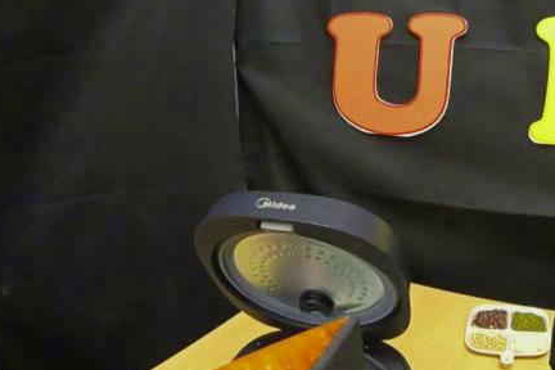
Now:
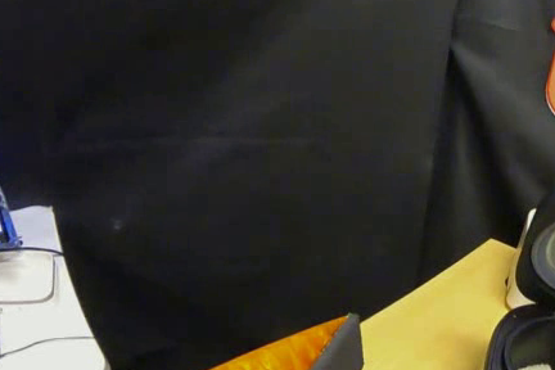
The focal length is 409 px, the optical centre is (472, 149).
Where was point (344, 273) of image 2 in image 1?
[202, 309]
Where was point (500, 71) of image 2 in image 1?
[288, 86]
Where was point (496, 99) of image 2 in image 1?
[291, 115]
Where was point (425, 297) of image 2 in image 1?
[236, 327]
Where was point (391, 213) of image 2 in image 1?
hidden
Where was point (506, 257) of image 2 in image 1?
hidden
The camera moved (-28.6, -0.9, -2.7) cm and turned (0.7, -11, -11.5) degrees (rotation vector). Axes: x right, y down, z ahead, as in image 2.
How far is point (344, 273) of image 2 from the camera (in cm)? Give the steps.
In image 1: (202, 309)
Lens distortion: too large to triangulate
Estimated depth ≈ 96.2 cm
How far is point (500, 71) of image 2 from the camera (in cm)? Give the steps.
In image 1: (288, 86)
Lens distortion: too large to triangulate
Estimated depth ≈ 99.0 cm
